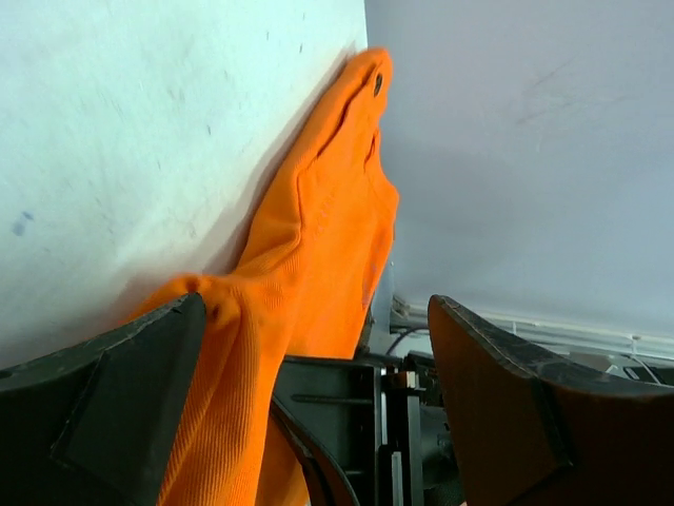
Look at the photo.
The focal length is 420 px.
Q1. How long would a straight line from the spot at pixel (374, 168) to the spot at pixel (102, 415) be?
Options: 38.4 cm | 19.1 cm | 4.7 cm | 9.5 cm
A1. 38.4 cm

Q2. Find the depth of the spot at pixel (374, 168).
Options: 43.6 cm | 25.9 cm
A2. 43.6 cm

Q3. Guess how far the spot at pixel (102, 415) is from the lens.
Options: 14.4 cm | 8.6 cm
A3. 8.6 cm

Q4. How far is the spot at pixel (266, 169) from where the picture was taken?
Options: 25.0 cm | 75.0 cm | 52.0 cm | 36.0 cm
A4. 25.0 cm

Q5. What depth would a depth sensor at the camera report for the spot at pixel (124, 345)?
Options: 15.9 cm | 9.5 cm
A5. 9.5 cm

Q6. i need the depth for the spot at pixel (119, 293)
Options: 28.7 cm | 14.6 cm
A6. 14.6 cm

